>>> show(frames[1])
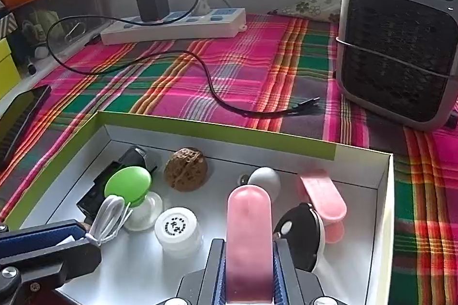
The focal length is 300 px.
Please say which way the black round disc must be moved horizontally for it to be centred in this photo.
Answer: left
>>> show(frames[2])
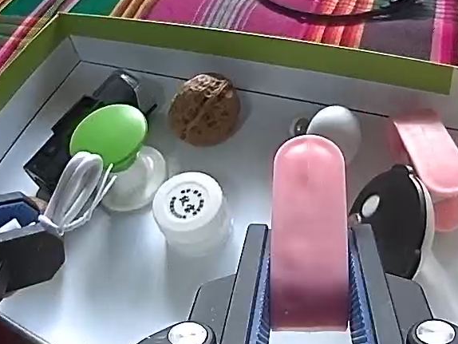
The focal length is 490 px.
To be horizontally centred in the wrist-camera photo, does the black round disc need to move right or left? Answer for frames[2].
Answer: left
